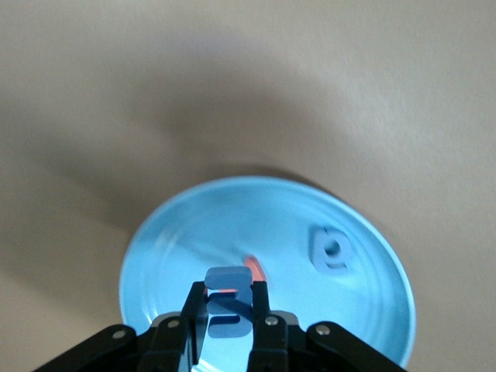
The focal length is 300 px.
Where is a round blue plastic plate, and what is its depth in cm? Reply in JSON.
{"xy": [222, 221], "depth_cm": 20.6}
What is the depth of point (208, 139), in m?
0.198
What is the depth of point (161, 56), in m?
0.189
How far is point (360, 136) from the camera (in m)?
0.184
